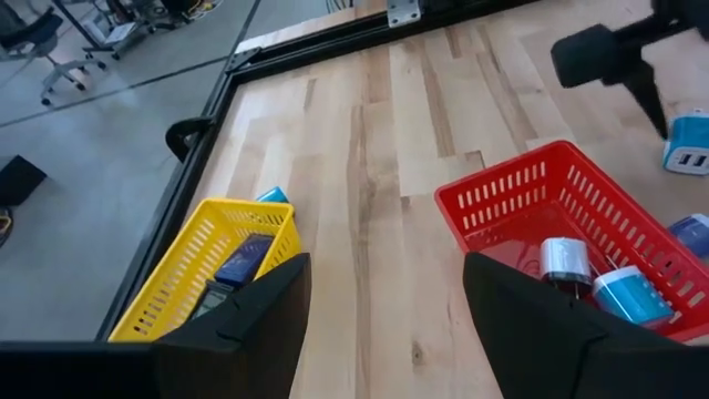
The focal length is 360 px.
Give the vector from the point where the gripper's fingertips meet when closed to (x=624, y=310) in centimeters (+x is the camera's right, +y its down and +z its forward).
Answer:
(14.9, 4.6, 10.3)

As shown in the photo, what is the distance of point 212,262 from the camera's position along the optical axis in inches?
14.35

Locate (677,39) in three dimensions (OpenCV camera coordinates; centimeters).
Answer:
(34.4, -17.6, 38.3)

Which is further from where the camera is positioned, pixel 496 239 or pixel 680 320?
pixel 496 239

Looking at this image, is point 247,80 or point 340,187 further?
point 247,80

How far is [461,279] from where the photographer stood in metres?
0.289

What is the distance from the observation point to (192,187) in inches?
18.37

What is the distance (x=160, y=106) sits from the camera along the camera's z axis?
2.688 meters

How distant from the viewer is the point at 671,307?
0.209m

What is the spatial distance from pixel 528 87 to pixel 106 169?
8.875 feet

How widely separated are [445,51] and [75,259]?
2.186m

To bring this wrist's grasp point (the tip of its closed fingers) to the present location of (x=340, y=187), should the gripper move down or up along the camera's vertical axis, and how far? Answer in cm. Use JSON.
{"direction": "up", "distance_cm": 3.5}

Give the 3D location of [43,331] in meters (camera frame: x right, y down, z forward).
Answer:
(-1.436, 0.590, 1.624)

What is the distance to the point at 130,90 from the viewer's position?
3073mm

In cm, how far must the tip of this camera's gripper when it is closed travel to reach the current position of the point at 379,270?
21.1

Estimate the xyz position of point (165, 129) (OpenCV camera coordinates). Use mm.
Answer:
(-1325, -508, 2458)

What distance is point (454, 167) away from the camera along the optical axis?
0.364 m

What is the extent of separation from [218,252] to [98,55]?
14.639 feet

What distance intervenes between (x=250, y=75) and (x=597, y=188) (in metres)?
0.548

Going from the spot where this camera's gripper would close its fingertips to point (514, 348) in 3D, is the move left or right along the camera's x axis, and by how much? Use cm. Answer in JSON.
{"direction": "right", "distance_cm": 2.4}

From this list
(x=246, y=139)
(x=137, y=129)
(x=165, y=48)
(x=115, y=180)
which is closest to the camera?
(x=246, y=139)

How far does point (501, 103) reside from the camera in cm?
40.3

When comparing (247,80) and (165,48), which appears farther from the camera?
(165,48)

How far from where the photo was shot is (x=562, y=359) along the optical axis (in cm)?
6.3

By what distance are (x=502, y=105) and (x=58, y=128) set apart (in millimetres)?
3826

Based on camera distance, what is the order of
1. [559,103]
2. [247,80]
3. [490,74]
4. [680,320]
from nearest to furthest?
1. [680,320]
2. [559,103]
3. [490,74]
4. [247,80]

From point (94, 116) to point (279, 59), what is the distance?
3156 mm
